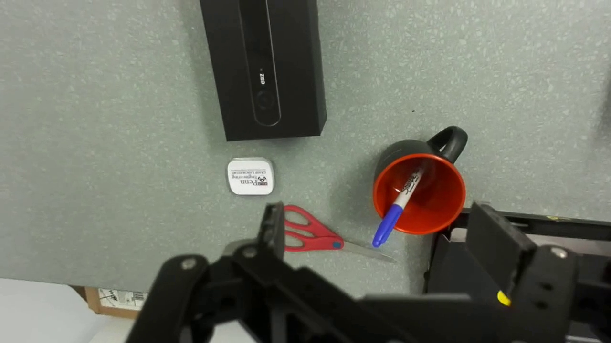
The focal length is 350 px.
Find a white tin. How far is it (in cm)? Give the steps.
Pixel: (251, 176)
Endpoints: (227, 176), (274, 176)
Apparent size = 274 - 227 = 47 px
True size ≈ 6.3 cm
Distance = focal length * true size / apparent size = 350 * 6.3 / 47 = 46.9 cm
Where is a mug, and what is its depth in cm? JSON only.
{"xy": [439, 207], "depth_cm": 38.3}
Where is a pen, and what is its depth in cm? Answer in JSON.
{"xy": [397, 204], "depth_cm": 36.5}
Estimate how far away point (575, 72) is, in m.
0.367
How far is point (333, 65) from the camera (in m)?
0.404
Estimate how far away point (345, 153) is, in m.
0.441
